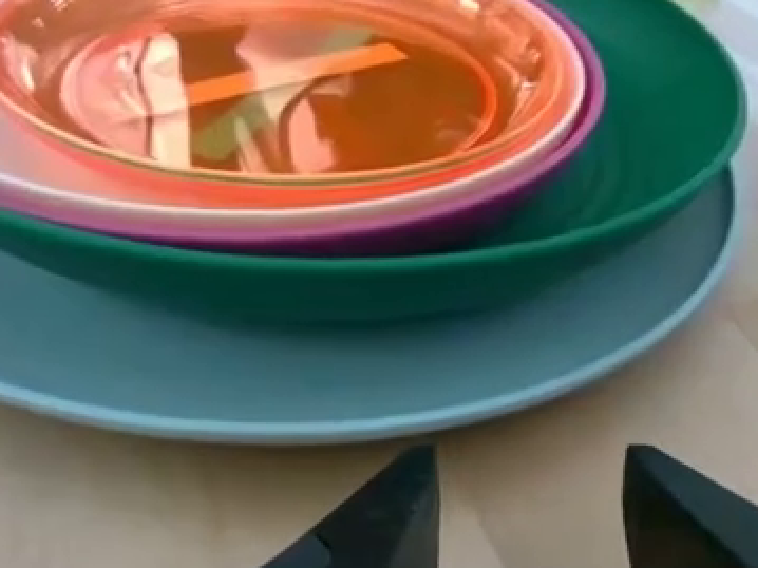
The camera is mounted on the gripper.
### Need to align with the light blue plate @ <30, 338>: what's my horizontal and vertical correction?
Left: 4.2 inches / up: 0.4 inches.

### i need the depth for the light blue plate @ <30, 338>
About 5.8 inches.

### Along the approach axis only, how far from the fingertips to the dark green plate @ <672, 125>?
About 5.1 inches.

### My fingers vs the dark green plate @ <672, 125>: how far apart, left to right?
Right: 2.1 inches.

